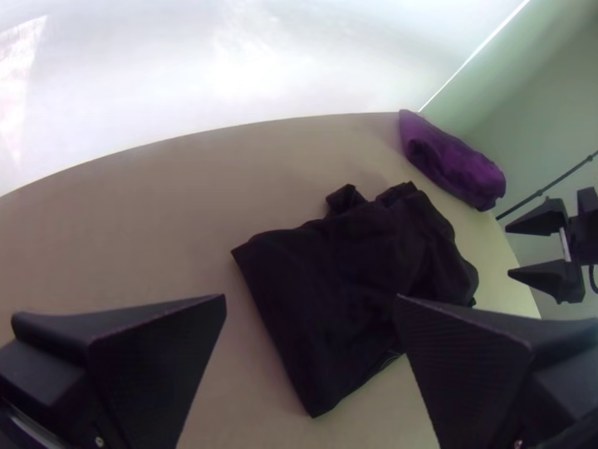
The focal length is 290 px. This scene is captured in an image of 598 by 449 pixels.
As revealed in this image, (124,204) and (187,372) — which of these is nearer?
(187,372)

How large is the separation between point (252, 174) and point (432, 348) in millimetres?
321

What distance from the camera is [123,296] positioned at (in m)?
0.238

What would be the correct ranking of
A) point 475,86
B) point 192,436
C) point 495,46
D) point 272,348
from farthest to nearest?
1. point 475,86
2. point 495,46
3. point 272,348
4. point 192,436

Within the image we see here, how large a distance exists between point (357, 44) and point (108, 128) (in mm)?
500

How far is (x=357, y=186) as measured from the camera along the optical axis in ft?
1.419

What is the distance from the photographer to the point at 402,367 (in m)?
0.320

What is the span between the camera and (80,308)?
212 mm

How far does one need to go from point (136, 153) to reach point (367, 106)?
25.83 inches

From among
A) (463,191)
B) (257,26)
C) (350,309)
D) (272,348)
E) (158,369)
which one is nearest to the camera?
(158,369)

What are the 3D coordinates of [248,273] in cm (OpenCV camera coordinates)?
(-5.2, 5.0, 29.0)

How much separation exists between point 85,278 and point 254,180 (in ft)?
0.772

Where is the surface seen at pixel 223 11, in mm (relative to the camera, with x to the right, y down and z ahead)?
(-108, -300, 311)

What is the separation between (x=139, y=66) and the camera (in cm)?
31.6

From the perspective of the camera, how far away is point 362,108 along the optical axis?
0.759 m

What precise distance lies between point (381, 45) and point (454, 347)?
0.656m

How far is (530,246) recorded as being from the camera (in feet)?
4.674

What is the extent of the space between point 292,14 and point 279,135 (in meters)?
0.212

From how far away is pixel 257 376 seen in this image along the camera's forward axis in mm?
256

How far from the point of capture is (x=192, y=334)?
0.266ft

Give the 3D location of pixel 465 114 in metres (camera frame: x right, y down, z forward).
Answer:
(0.871, -0.587, 1.246)

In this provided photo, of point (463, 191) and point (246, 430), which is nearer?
point (246, 430)
